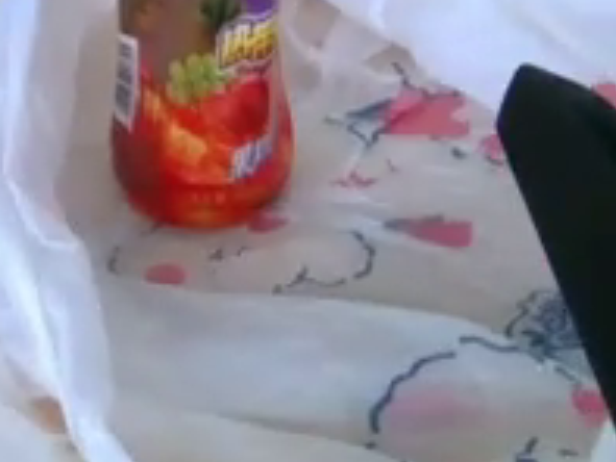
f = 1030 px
I'm wondering how far the shopping bag seen at column 451, row 363 is from the surface at column 329, row 366. In cm, please. Round it. 3
I'm wondering how far the surface at column 420, row 113 is from the surface at column 161, row 260. In cm, please. Round it. 14
I'm wondering how far the surface at column 429, row 394 is from the surface at column 273, row 260. In cm, please. Round it. 8
I'm wondering how far the surface at column 583, row 213 is from the surface at column 329, row 179. In cm, please. Round it. 28
For this image, is the surface at column 329, row 366 less than 60 cm away from the camera? Yes
Do you think the surface at column 420, row 113 or the surface at column 273, row 260 is closer to the camera? surface at column 273, row 260
Need depth of the shopping bag seen at column 451, row 363 from the camera. In cm, please. Round it. 31
Which object lies further away from the lens, the surface at column 429, row 394 or the surface at column 583, row 213? surface at column 429, row 394
